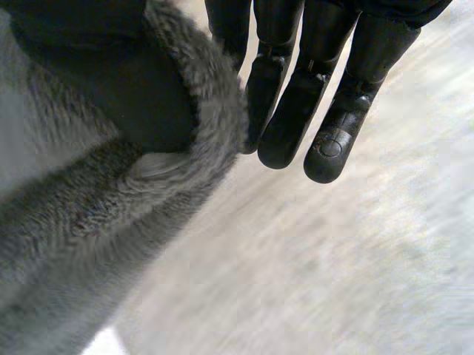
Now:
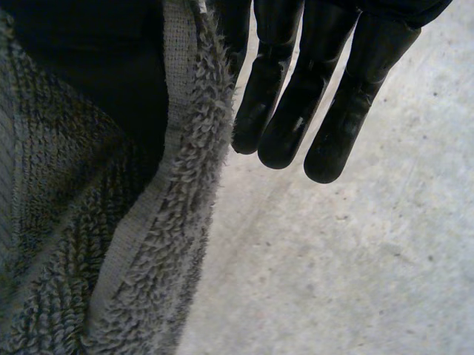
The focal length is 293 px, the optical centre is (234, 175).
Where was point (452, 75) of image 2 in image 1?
out of view
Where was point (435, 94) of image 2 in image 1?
out of view
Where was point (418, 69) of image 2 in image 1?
out of view
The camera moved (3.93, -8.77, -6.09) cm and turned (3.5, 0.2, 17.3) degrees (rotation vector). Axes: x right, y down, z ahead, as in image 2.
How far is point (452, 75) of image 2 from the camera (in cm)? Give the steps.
Match in image 1: out of view, so can't triangulate
Estimated depth ≈ 71.3 cm
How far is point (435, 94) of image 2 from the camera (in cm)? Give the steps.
Match in image 1: out of view, so can't triangulate
Estimated depth ≈ 70.9 cm
